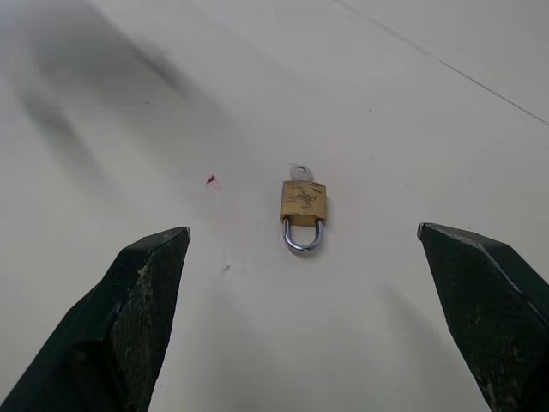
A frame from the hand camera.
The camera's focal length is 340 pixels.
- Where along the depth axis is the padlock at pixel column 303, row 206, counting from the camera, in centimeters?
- Approx. 17.2 cm
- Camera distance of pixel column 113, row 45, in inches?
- Approx. 10.7 in
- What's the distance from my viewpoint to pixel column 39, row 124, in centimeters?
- Approx. 21.5 cm
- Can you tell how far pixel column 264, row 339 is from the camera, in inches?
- Approx. 5.2 in
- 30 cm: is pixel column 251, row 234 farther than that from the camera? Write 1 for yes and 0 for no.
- 0
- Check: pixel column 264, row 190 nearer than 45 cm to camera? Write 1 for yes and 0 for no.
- 1
